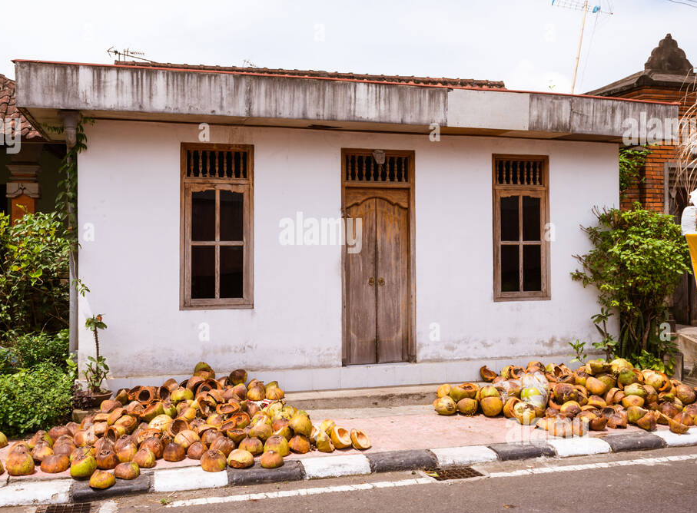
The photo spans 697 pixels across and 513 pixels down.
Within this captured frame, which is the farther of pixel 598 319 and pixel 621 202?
pixel 621 202

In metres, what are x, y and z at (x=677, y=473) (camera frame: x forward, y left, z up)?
(6.08, -3.01, -1.99)

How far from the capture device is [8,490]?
5.18m

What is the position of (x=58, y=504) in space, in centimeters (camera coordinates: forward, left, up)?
(514, 235, -201)

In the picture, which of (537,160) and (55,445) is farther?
(537,160)

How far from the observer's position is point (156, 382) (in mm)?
7654

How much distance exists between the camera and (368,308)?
344 inches

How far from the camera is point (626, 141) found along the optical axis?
31.4 feet

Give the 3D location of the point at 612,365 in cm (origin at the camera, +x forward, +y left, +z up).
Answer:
(851, -339, -140)

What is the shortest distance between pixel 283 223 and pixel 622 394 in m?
4.57

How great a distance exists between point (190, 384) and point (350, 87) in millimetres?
4033

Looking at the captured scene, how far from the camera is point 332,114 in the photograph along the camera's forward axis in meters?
7.98

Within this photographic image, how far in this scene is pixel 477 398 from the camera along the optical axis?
800 cm

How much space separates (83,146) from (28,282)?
2042 mm

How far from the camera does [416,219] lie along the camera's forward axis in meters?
8.77

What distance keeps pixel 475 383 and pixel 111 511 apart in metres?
5.02

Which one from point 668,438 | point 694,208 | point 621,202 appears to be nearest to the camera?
point 668,438

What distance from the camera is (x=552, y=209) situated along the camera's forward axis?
9.49 meters

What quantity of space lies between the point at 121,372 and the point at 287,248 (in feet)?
8.23

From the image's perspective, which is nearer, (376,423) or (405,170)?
(376,423)

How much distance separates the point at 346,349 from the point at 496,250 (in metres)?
2.58

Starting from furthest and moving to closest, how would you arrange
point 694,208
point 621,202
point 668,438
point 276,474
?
1. point 621,202
2. point 694,208
3. point 668,438
4. point 276,474

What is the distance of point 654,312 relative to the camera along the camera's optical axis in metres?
9.52
